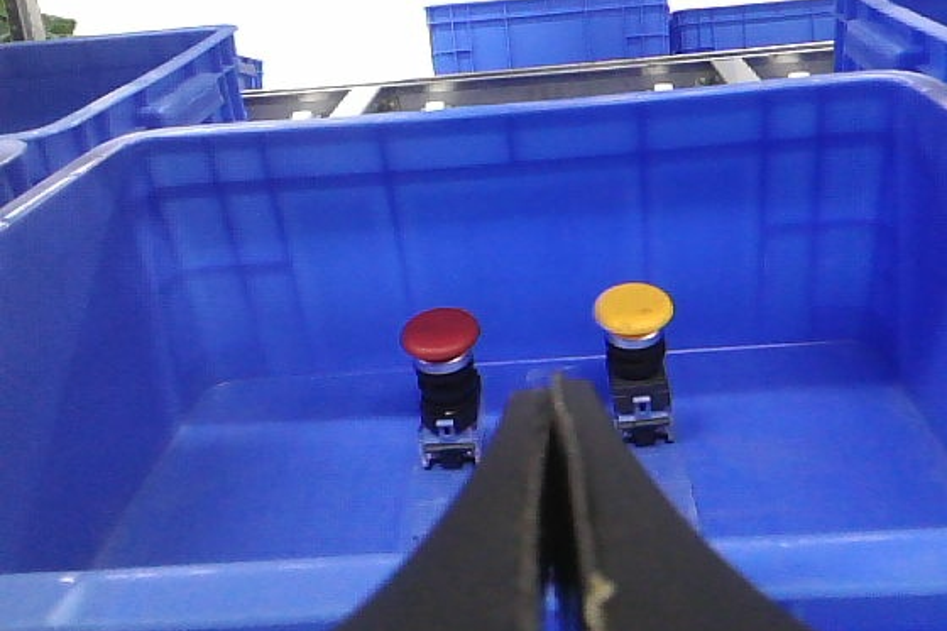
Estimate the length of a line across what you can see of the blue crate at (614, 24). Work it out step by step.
Actual size ≈ 42.4 cm
Edge pixels: (432, 40), (667, 20)
Size in the image = √((667 − 432)² + (40 − 20)²) = 236 px
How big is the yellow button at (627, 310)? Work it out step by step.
Actual size ≈ 3.8 cm
Edge pixels: (594, 310), (673, 310)
Size in the image = 673 − 594 = 79 px
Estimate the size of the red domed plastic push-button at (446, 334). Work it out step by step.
Actual size ≈ 3.8 cm
Edge pixels: (401, 334), (479, 334)
Size in the image = 479 − 401 = 78 px
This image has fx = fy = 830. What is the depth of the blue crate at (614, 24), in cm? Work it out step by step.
Depth = focal length × actual size / size in the image = 830 × 42.4 / 236 = 149.1 cm
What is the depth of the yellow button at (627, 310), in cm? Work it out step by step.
Depth = focal length × actual size / size in the image = 830 × 3.8 / 79 = 39.9 cm
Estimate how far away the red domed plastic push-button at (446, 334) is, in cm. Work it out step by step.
Depth = focal length × actual size / size in the image = 830 × 3.8 / 78 = 40.4 cm
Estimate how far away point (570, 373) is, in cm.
49.0
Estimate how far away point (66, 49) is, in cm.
76.7
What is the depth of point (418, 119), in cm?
44.3
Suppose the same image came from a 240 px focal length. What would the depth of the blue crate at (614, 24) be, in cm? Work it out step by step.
Depth = focal length × actual size / size in the image = 240 × 42.4 / 236 = 43.1 cm
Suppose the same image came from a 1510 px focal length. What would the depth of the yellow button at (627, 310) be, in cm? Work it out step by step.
Depth = focal length × actual size / size in the image = 1510 × 3.8 / 79 = 72.6 cm
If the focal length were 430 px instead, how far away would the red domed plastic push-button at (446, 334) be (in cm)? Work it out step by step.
Depth = focal length × actual size / size in the image = 430 × 3.8 / 78 = 20.9 cm
